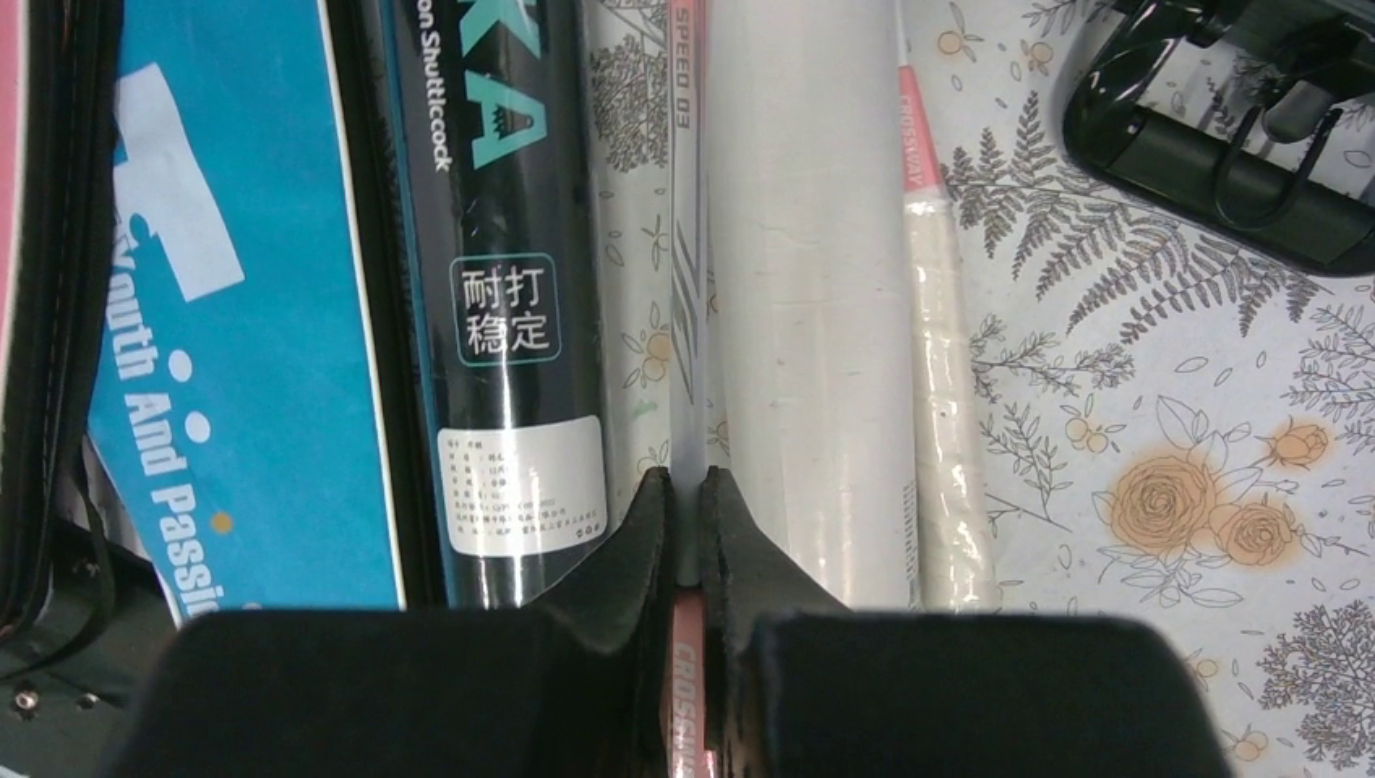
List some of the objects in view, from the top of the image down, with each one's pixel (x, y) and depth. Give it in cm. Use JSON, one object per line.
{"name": "black plastic part", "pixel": [1332, 62], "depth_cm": 21.8}
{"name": "black shuttlecock tube", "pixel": [488, 106], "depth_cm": 21.0}
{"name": "white plastic tube", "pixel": [803, 141], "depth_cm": 21.0}
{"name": "black plastic part", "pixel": [1177, 167], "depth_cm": 24.2}
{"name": "white plastic tube", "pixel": [955, 555], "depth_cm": 27.4}
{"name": "black plastic part", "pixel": [83, 699], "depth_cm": 32.5}

